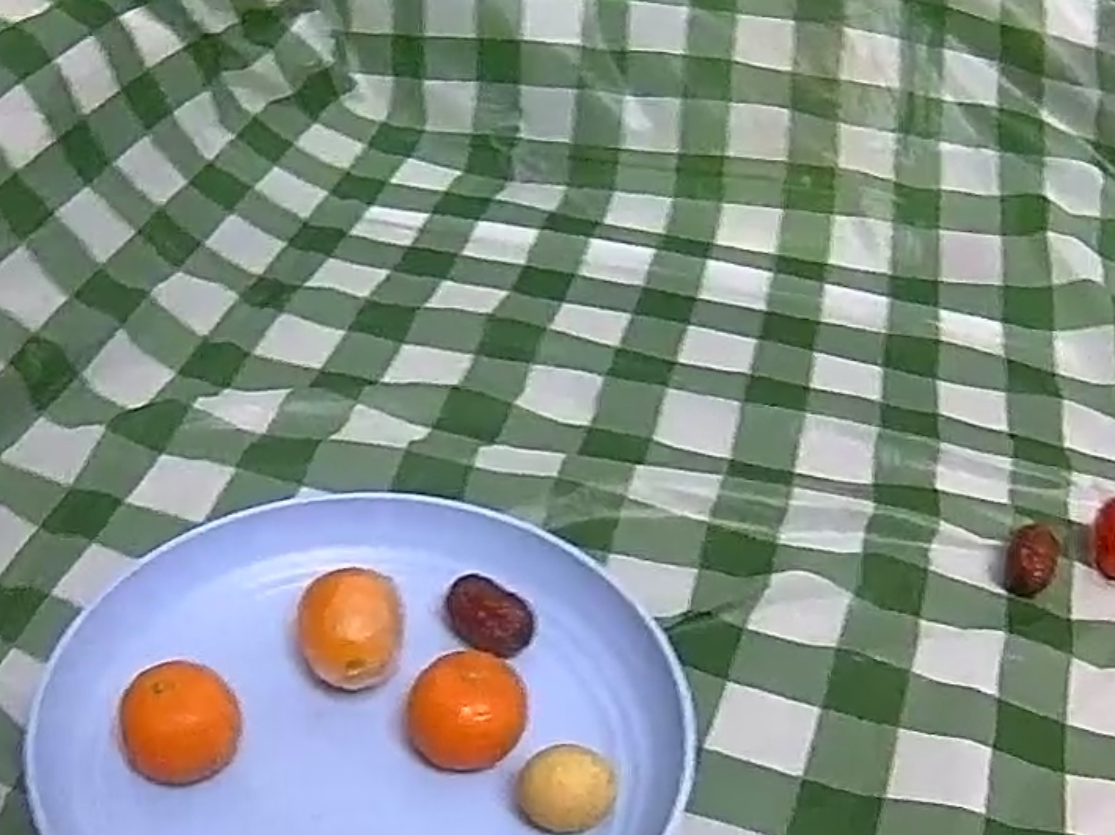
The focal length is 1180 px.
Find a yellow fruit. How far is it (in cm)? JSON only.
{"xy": [572, 788], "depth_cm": 33.3}
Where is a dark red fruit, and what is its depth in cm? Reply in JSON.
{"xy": [493, 617], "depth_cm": 38.8}
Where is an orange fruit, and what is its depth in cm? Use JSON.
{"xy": [179, 710], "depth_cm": 34.1}
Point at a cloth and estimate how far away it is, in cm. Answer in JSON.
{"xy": [771, 65], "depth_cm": 60.0}
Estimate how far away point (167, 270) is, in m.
0.542
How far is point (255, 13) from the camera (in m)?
0.604
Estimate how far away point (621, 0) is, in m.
0.613
